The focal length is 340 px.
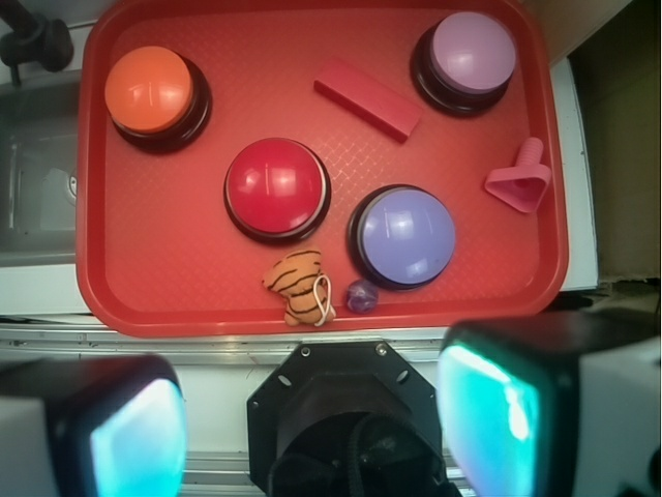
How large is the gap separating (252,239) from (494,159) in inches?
8.60

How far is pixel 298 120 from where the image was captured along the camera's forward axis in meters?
0.288

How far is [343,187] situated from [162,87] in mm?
162

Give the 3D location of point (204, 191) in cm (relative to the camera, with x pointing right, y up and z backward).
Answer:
(-9.3, 5.2, -28.5)

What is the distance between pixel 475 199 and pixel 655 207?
0.138m

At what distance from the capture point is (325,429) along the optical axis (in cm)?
19.2

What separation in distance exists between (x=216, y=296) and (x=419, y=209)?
17.6 cm

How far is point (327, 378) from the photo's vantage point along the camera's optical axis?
26.3cm

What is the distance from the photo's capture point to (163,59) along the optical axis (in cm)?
25.7

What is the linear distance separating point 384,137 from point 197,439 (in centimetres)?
30.0

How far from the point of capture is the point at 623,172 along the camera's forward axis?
262 millimetres

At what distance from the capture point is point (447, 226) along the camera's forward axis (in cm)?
25.9

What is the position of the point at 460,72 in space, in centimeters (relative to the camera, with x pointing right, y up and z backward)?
(11.5, 14.2, -25.9)

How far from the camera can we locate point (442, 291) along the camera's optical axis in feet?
0.934

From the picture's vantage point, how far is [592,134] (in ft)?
0.941

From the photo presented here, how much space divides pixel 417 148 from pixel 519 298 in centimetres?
15.4

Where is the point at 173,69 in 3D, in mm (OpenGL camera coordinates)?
(-110, 143, -257)

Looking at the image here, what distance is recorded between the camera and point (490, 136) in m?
0.289
